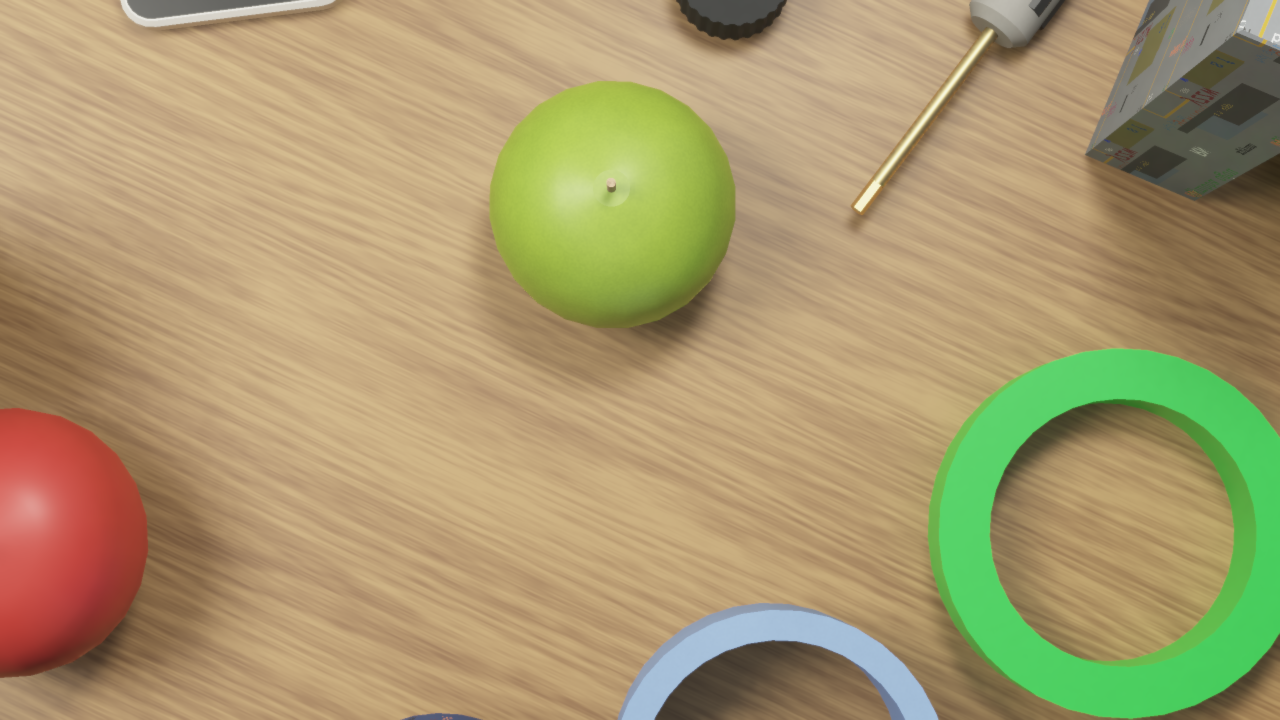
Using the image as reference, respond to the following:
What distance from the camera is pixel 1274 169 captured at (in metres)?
0.658

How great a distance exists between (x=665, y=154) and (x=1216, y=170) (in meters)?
0.154

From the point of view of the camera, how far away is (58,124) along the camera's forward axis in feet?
2.161

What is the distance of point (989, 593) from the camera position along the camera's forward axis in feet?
2.052

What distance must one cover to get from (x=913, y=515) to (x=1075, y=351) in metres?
0.069

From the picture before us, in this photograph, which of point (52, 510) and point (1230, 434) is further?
point (1230, 434)

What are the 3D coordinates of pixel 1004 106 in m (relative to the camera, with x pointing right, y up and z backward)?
(0.109, 0.076, -0.659)

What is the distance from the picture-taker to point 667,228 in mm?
596

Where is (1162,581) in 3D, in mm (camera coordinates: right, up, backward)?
(154, -65, -650)

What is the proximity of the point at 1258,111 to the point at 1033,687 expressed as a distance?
0.179 metres

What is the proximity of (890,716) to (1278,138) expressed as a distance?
0.204m

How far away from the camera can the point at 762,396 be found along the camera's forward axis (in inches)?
25.72

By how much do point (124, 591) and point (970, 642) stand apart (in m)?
0.241

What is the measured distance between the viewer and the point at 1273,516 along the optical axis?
0.627 meters

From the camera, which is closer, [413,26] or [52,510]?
[52,510]

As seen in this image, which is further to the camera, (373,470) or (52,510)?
(373,470)

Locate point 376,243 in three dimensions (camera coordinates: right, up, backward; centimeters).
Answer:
(-7.8, 3.5, -65.6)

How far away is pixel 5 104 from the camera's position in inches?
25.95

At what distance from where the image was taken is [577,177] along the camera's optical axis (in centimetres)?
59.4

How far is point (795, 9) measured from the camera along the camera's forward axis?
66.1cm

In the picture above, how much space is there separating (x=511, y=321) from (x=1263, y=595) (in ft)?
0.757
